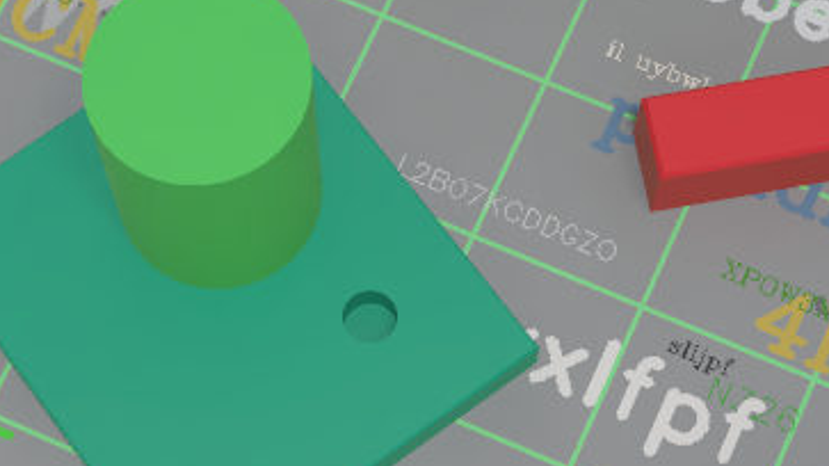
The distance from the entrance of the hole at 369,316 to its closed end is 0.007 m.
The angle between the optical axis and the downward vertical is 21°.
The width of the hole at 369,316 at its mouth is 0.010 m.
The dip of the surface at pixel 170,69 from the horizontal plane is 0°.
